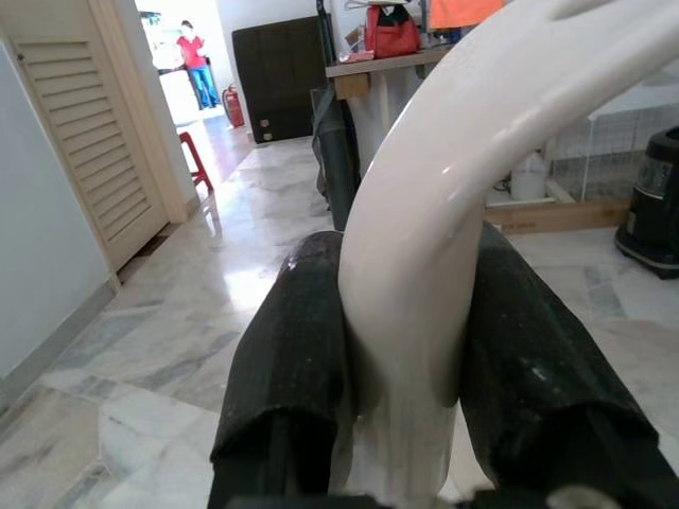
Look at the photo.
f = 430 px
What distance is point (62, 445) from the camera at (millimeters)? 1063 millimetres, roughly.
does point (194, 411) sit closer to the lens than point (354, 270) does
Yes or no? no
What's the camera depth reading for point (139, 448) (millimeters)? 1019 millimetres from the camera.
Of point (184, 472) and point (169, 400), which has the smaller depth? The closer one is point (184, 472).
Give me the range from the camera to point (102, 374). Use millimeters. Roughly 1276 millimetres.
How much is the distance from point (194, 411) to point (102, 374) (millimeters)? The distance is about 388 millimetres.
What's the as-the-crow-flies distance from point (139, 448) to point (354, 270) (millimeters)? 1170 millimetres
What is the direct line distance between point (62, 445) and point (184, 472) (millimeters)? That's roughly 364 millimetres.
